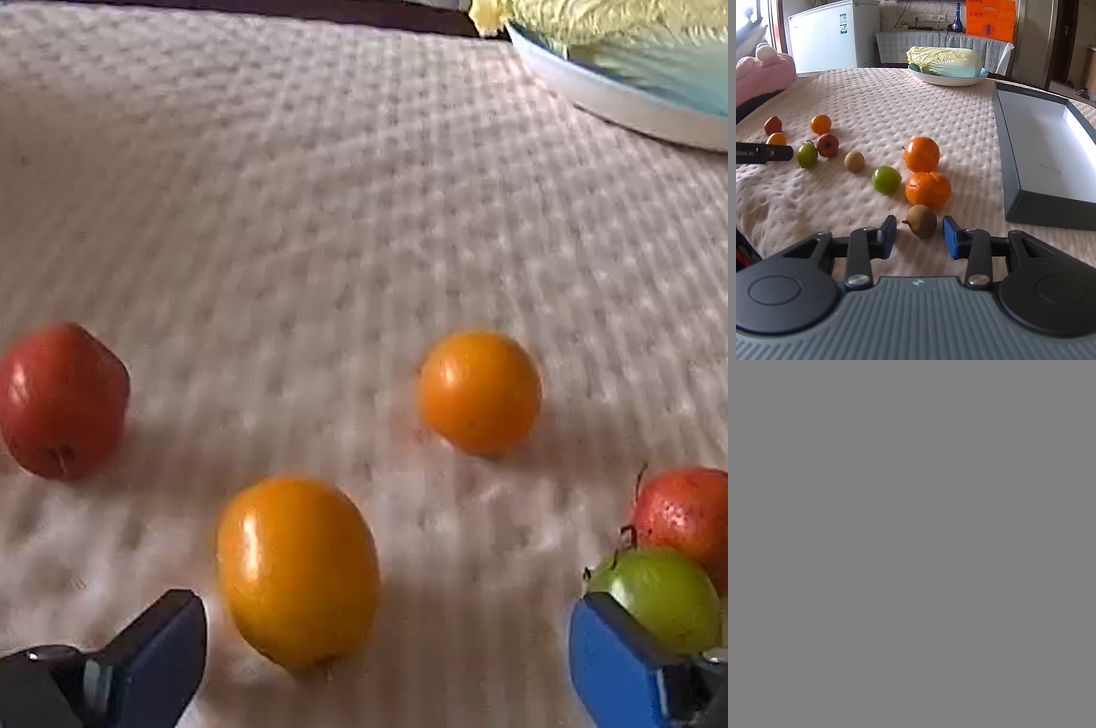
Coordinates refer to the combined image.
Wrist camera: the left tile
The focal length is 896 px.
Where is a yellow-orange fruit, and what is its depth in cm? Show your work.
Pixel: (298, 570)
Opposite edges: (293, 475), (303, 671)
Size in the image = √((303 − 293)² + (671 − 475)²) = 196 px
True size ≈ 3.7 cm
Depth = focal length × true size ÷ size in the image = 896 × 3.7 ÷ 196 = 16.9 cm
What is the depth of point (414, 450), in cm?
22.5
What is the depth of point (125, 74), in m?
0.416
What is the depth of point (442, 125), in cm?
40.8
